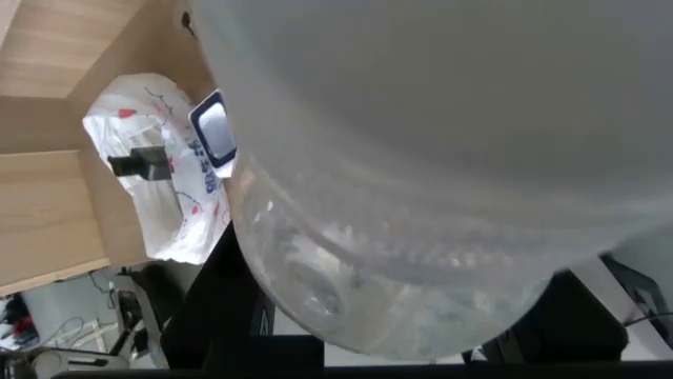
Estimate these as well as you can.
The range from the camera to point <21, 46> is 64.5 centimeters.
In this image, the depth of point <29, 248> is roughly 78.0 centimeters.
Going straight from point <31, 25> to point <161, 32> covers 20.7 centimeters.
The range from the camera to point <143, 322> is 185.6 centimeters.
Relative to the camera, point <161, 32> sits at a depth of 66.4 centimeters.
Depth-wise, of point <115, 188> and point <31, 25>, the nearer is point <31, 25>.
